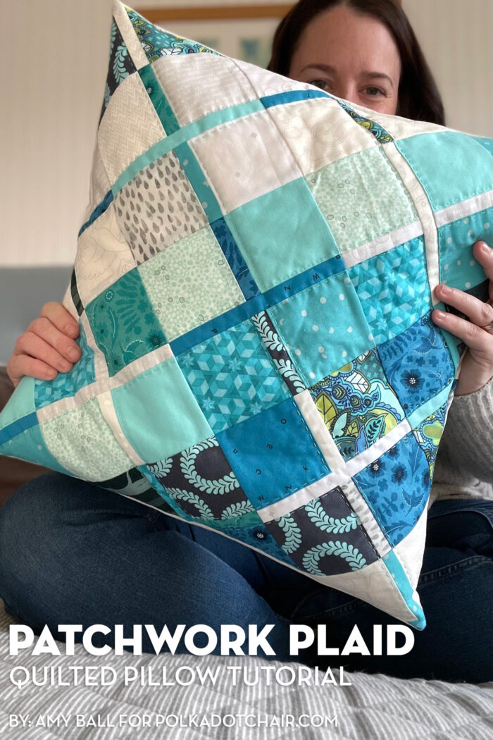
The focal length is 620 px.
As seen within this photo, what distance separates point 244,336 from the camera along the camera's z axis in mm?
551

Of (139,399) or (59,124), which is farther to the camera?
(59,124)

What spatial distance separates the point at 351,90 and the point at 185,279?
1.64 feet

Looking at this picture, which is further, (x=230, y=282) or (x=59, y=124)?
(x=59, y=124)

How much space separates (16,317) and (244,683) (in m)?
1.01

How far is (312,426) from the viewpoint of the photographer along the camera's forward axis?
0.55m

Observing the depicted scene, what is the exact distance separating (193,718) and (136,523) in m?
0.27

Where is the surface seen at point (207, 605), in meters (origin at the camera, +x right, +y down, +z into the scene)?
(-0.04, 0.25, 0.64)

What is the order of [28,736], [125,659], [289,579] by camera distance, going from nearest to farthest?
[28,736] < [125,659] < [289,579]

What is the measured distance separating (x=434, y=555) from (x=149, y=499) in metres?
0.34

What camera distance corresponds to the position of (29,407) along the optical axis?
0.61 m

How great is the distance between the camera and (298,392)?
0.55 metres

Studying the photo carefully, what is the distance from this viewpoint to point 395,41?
94cm

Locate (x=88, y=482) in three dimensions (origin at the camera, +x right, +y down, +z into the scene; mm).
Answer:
(-179, 127, 696)

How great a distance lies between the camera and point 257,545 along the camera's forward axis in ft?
1.93

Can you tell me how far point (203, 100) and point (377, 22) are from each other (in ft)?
1.62

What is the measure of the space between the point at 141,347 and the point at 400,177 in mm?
285

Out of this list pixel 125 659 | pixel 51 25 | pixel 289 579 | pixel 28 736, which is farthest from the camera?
pixel 51 25

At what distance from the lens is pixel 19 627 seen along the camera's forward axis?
1.94 feet

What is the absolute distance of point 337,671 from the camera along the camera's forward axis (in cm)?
55

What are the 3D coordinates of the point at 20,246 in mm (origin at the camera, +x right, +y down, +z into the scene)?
(-712, -390, 1941)

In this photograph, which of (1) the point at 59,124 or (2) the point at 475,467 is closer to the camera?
(2) the point at 475,467

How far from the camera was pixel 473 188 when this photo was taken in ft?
1.88
